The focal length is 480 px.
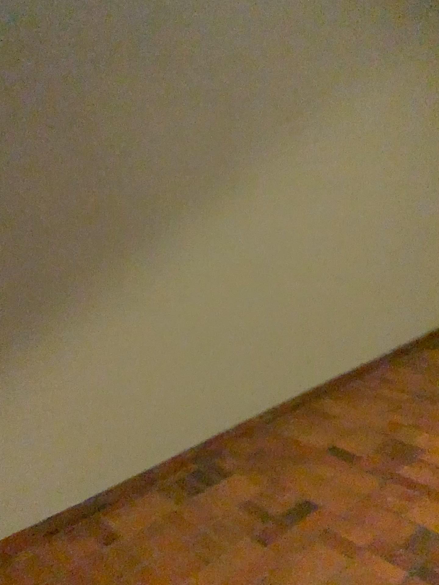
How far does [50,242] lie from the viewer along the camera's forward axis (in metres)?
2.19

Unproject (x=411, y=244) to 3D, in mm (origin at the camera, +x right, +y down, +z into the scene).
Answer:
(1554, -335, 3898)

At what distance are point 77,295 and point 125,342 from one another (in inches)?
15.0

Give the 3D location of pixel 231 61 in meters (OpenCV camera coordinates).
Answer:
(0.07, -1.27, 2.75)

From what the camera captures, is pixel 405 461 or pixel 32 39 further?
pixel 405 461

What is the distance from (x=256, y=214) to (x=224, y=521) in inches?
67.8

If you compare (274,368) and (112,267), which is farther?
(274,368)

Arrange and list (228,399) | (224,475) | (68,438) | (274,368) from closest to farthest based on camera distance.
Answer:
(68,438)
(224,475)
(228,399)
(274,368)

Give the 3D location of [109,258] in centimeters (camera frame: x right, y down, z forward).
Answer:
(-54, -14, 239)

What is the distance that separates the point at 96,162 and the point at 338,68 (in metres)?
2.02

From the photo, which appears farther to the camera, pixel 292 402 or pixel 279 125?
pixel 292 402

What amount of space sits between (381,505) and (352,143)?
2.40m

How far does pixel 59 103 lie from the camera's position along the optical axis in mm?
2131

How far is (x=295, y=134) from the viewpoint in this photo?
3207 millimetres

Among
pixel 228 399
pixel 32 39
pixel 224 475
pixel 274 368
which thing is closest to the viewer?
pixel 32 39

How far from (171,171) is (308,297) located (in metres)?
1.44

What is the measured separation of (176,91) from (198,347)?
1420 millimetres

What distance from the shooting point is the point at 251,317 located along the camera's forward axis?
310 centimetres

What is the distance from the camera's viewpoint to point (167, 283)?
2.64m

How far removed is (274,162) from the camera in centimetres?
308

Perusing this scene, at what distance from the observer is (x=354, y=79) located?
3467 mm

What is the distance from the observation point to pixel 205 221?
2748 mm

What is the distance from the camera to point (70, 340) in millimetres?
2305
